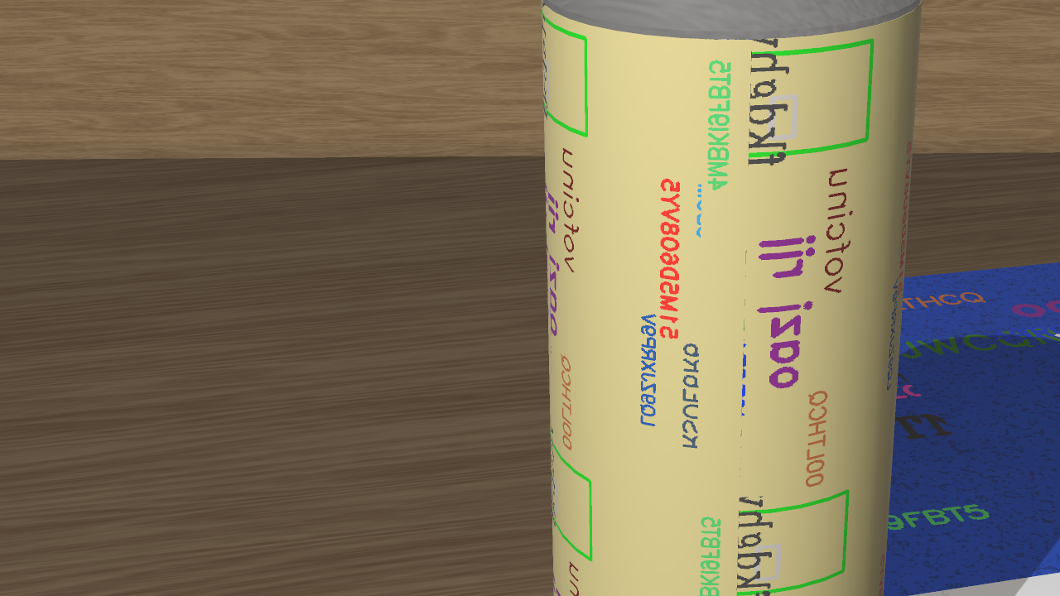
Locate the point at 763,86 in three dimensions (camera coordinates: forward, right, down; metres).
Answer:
(0.221, 0.030, -0.027)

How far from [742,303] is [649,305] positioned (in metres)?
0.013

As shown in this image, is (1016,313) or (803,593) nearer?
(803,593)

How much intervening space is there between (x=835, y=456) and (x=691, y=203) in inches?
1.78

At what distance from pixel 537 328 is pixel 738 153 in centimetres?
197.9

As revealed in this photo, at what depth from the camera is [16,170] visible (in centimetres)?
285.7

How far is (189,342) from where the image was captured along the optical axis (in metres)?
2.187

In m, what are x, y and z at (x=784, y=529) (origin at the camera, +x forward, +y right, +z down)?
(0.247, 0.037, 0.033)

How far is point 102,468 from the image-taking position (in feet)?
6.163

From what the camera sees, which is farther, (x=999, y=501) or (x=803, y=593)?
(x=999, y=501)

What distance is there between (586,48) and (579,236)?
27 millimetres

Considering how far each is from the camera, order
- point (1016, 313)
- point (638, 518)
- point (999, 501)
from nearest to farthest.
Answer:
1. point (638, 518)
2. point (999, 501)
3. point (1016, 313)

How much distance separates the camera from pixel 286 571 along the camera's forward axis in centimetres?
167.2

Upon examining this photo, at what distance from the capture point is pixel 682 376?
0.782ft

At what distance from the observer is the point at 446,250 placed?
2.467 m

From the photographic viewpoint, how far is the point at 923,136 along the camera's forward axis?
2817 millimetres

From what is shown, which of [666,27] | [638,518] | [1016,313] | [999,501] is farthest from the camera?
[1016,313]

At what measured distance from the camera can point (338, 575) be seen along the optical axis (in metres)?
1.663

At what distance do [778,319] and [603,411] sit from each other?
0.099 ft

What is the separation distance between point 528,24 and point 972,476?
2.449 meters

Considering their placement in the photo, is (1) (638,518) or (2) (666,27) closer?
(2) (666,27)

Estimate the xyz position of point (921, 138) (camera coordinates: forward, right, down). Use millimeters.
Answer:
(2819, 640, -261)

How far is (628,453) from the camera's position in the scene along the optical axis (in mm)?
247
